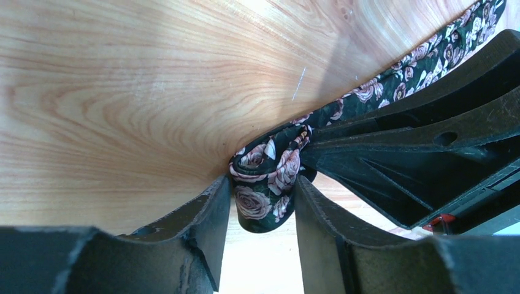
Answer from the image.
Relative to the jaws, the side-to-side position of the rose-printed fabric at x=266, y=168 is 2 mm to the right.
Looking through the camera, the rose-printed fabric at x=266, y=168 is about 142 mm away.
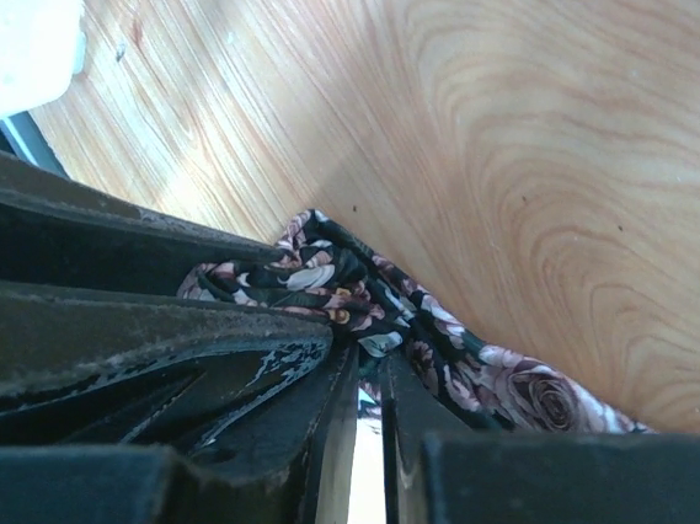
Relative to the jaws, the side-to-side position of the rose-printed fabric at x=330, y=282 is 9 mm to the left.
Looking through the camera, the rose-printed fabric at x=330, y=282 is about 133 mm away.
